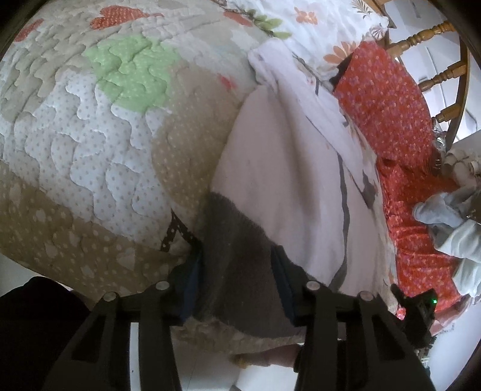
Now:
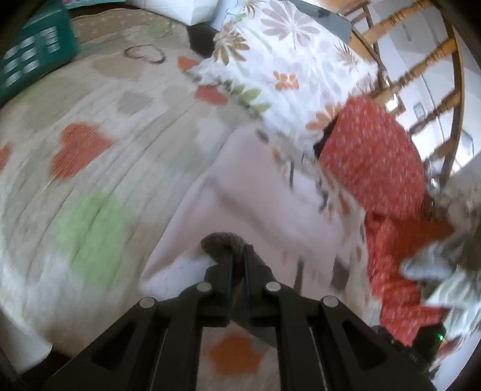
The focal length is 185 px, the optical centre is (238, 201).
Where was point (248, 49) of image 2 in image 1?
out of view
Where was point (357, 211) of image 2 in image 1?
[370, 150]
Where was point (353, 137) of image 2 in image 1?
[366, 79]
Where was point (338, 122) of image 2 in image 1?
[351, 62]
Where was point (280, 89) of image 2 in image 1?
[301, 22]
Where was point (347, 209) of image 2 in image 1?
[362, 144]
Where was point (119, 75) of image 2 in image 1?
out of view
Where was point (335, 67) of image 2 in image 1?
[350, 12]
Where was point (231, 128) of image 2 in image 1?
[259, 42]
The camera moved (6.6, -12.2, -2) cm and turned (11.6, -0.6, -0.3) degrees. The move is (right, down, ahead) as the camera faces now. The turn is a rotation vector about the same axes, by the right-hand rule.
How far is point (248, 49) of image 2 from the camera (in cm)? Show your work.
Match in image 1: out of view, so can't triangulate
Depth ≈ 35.4 cm
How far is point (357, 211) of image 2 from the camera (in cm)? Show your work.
Match in image 1: (370, 150)
Lens distortion: too large to triangulate
Depth ≈ 65.7 cm
